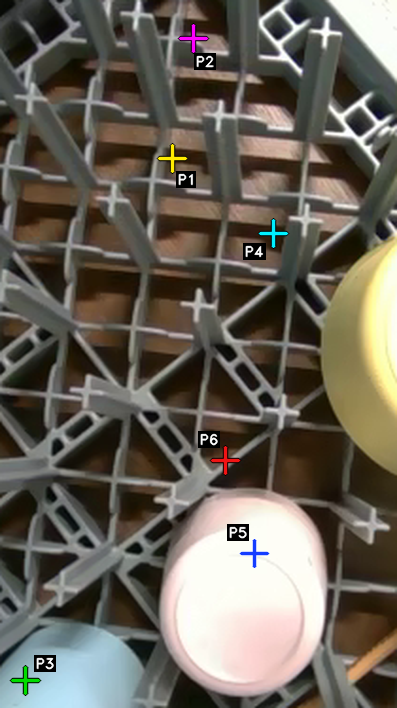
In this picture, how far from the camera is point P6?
Approximately 30.3 centimeters
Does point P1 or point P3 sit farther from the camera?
Point P1
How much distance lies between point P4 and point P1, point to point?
Approximately 6.9 centimeters
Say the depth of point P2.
Approximately 34.7 centimeters
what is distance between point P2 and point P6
Approximately 22.7 centimeters
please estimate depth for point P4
Approximately 33.8 centimeters
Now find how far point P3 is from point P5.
Approximately 11.0 centimeters
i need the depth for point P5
Approximately 20.5 centimeters
